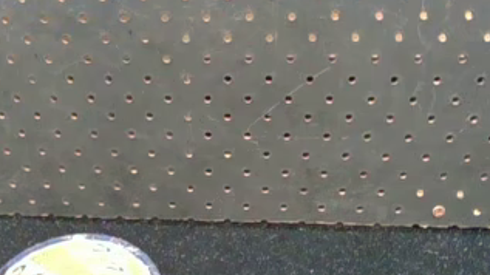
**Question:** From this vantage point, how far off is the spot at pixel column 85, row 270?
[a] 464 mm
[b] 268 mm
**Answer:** b

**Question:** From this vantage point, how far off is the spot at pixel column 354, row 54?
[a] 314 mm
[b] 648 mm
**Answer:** a

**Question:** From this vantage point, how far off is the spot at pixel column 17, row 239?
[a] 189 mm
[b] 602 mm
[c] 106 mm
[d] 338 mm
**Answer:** d

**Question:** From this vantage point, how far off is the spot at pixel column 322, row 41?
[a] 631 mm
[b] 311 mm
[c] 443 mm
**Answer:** b

